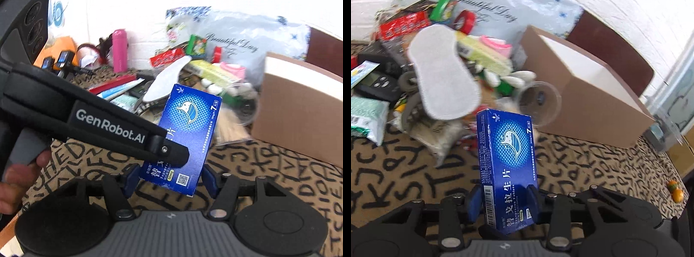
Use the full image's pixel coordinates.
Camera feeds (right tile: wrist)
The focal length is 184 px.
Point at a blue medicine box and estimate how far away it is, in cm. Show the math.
Position in the image: (507, 167)
Edge pixels: (502, 110), (513, 232)
Apparent size = √((513 - 502)² + (232 - 110)²) = 122 px
Actual size ≈ 9.9 cm
Distance = focal length · actual size / apparent size = 184 · 9.9 / 122 = 14.9 cm
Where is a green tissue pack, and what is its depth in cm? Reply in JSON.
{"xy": [361, 118], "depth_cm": 16.4}
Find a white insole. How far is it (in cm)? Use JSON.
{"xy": [443, 75], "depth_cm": 18.2}
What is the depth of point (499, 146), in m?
0.142
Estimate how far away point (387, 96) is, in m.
0.210
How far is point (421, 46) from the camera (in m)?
0.217
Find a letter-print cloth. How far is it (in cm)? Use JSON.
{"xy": [383, 174], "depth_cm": 16.1}
